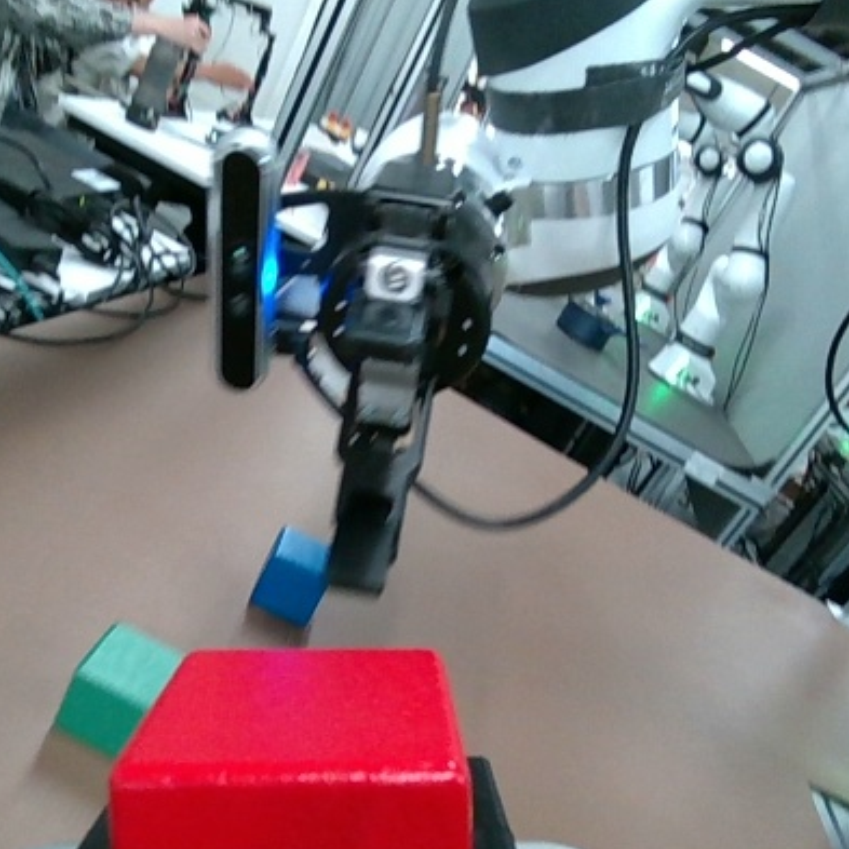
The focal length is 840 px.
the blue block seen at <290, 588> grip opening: 4.8 centimeters
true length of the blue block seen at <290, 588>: 6.8 centimeters
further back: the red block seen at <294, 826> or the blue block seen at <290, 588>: the blue block
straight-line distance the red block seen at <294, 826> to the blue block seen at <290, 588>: 54.0 centimeters
